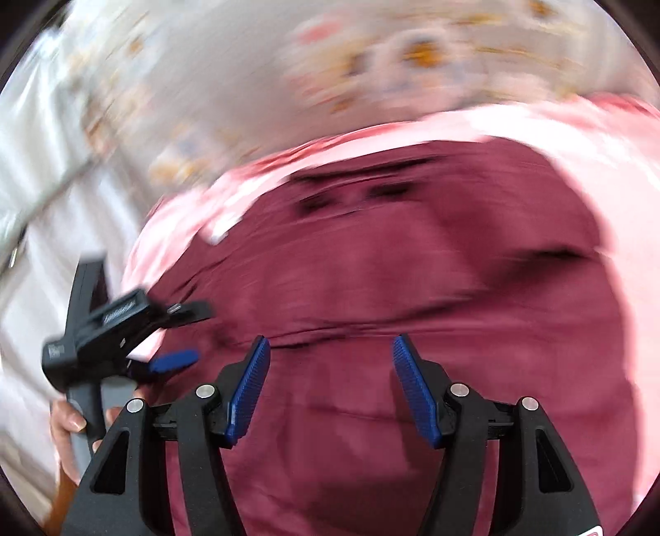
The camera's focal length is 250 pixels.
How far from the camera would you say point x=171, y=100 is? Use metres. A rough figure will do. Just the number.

0.41

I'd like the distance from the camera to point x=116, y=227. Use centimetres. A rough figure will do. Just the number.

58

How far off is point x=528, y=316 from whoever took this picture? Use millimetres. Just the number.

121

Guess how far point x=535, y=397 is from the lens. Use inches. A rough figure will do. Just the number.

3

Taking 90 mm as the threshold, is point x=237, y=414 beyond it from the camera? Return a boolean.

false

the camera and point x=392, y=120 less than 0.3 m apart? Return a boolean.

false

